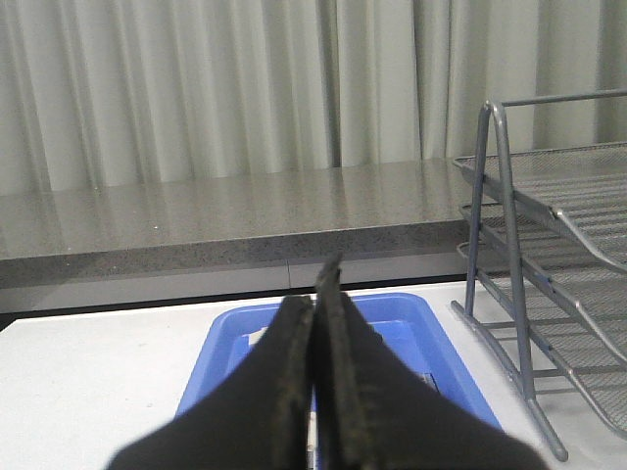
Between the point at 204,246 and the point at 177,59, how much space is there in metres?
0.666

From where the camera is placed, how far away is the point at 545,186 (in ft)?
1.878

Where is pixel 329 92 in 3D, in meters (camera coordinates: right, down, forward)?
(0.038, -0.298, 1.189)

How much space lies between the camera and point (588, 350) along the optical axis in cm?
48.9

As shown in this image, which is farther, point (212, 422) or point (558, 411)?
point (558, 411)

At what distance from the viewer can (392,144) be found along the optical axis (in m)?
1.202

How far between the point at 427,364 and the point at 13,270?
0.588 metres

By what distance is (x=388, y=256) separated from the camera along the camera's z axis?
27.68 inches

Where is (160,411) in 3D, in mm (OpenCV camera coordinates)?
(-150, 193, 471)

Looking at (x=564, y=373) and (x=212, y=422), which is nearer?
(x=212, y=422)

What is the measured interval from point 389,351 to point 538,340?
37.2 cm

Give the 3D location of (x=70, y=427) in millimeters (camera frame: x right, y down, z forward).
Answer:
(-232, 203, 460)

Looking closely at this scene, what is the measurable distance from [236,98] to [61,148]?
0.450m

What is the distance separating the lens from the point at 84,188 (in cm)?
123.6

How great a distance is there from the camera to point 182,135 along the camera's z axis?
1.211 meters

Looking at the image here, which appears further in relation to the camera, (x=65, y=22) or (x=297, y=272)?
(x=65, y=22)

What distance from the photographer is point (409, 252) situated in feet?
2.300

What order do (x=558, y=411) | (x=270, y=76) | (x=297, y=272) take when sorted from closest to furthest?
(x=558, y=411) → (x=297, y=272) → (x=270, y=76)

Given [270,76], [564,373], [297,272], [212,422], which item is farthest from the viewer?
[270,76]

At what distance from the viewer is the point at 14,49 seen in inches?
45.53

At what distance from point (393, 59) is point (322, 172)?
12.45 inches

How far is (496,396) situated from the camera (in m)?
0.455

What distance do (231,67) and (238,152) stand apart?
0.206 meters
